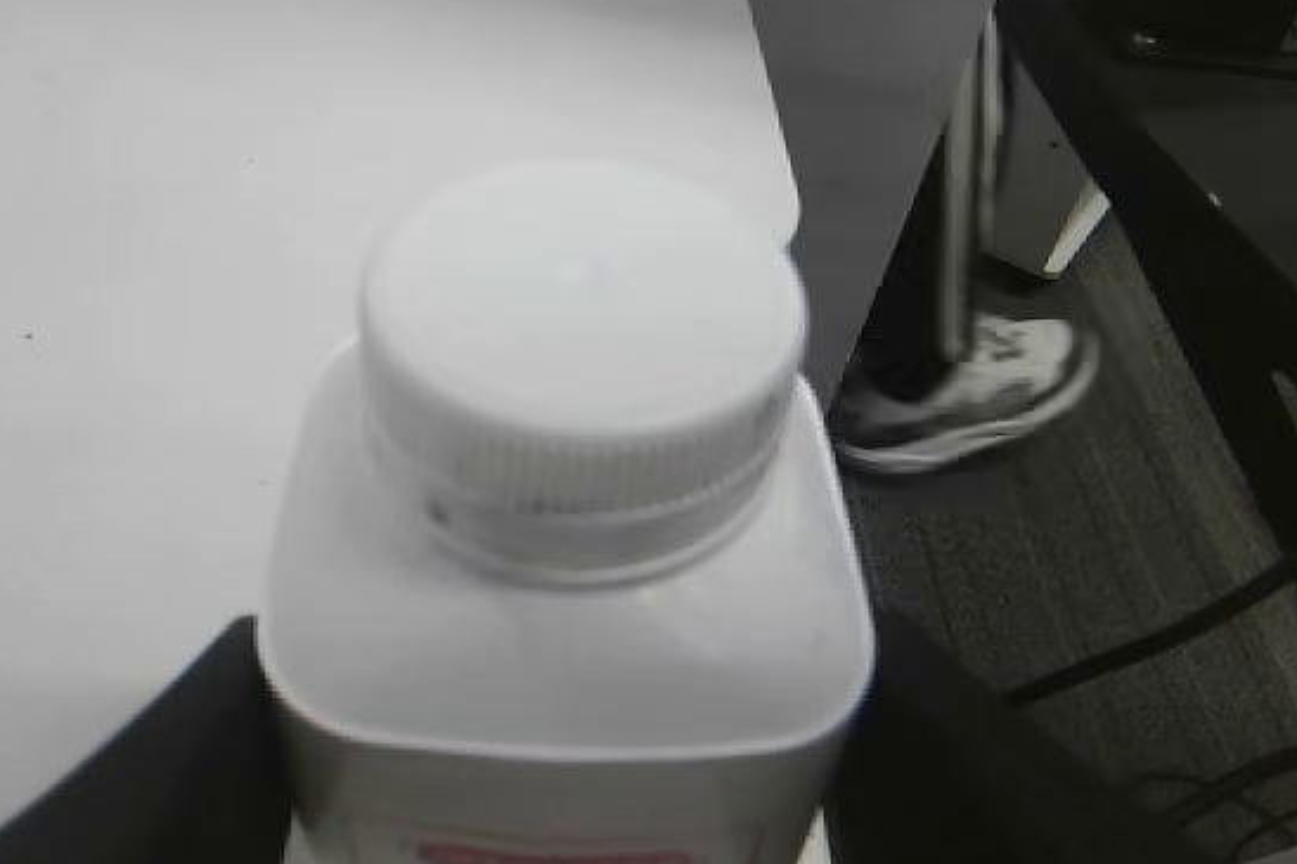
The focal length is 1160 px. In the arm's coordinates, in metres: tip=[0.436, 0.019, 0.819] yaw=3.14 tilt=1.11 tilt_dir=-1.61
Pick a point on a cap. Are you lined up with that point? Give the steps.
Cap: pixel (583, 342)
Spot straight below the gripper: (568, 705)
Offset right in the picture ≈ -0.004 m
Offset up in the picture ≈ 0.009 m
Picture right, in the arm's axes = (cos(yaw), sin(yaw)) = (cos(3.14), sin(3.14)) = (-1.000, 0.002)
Picture up, in the arm's axes = (-sin(yaw), cos(yaw)) = (-0.002, -1.000)
Move = offset right * picture right + offset up * picture up = -0.004 * (-1.000, 0.002) + 0.009 * (-0.002, -1.000) = (0.004, -0.009) m
Target = tip + move = (0.436, 0.019) + (0.004, -0.009) = (0.440, 0.010) m
Distance to move = sqrt(0.004^2 + (-0.009)^2) = 0.010 m
Lined up (within 0.02 m)? 0.010 < 0.02, so yes
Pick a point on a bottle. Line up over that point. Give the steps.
Bottle: pixel (569, 649)
Spot straight below the gripper: (568, 705)
Offset right in the picture ≈ -0.003 m
Offset up in the picture ≈ -0.006 m, after correcting for the viewing angle (in raw pixels, the point is above the landing spot)
Picture right, in the arm's axes = (cos(yaw), sin(yaw)) = (cos(3.14), sin(3.14)) = (-1.000, 0.002)
Picture up, in the arm's axes = (-sin(yaw), cos(yaw)) = (-0.002, -1.000)
Move = offset right * picture right + offset up * picture up = -0.003 * (-1.000, 0.002) + (-0.006) * (-0.002, -1.000) = (0.003, 0.006) m
Target = tip + move = (0.436, 0.019) + (0.003, 0.006) = (0.439, 0.025) m
Distance to move = sqrt(0.003^2 + 0.006^2) = 0.007 m
Already lined up (within 0.02 m)? 0.007 < 0.02, so yes
